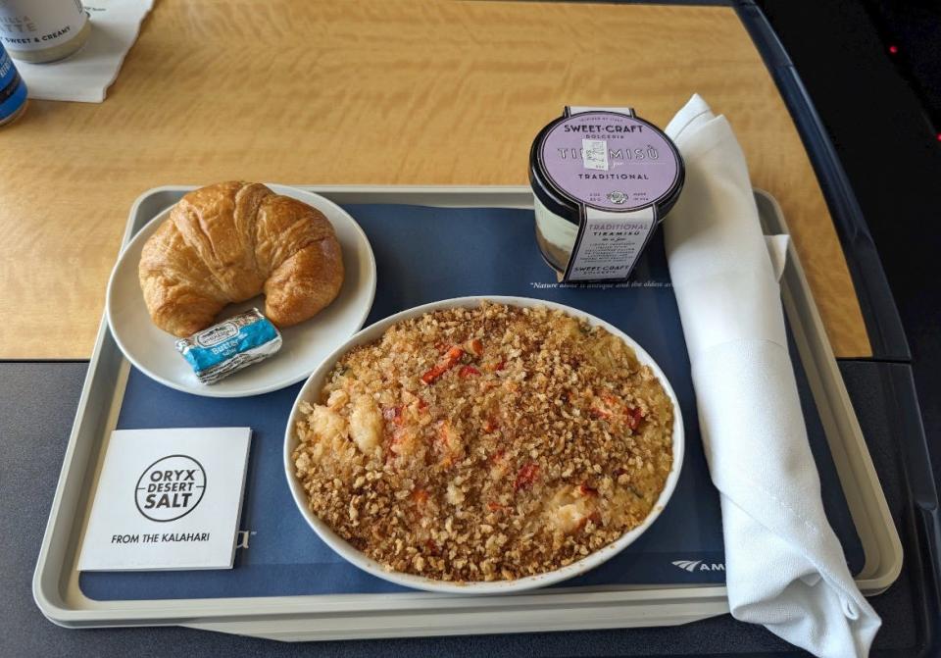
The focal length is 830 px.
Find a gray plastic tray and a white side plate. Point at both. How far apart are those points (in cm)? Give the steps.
Gray plastic tray: pixel (439, 609), depth ~ 37.7 cm
White side plate: pixel (295, 338), depth ~ 43.7 cm
Gap in the image plane ~ 14.5 cm
Depth gap = 43.7 - 37.7 = 6.0 cm
Straight-line distance = sqrt(gap in the image plane**2 + depth gap**2) = sqrt(14.5**2 + 6.0**2) = 15.7 cm
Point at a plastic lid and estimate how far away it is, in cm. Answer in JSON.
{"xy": [604, 165], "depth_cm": 42.0}
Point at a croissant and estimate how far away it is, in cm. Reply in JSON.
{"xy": [238, 258], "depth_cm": 42.6}
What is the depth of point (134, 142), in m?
0.518
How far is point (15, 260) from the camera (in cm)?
46.8
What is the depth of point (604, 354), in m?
0.414
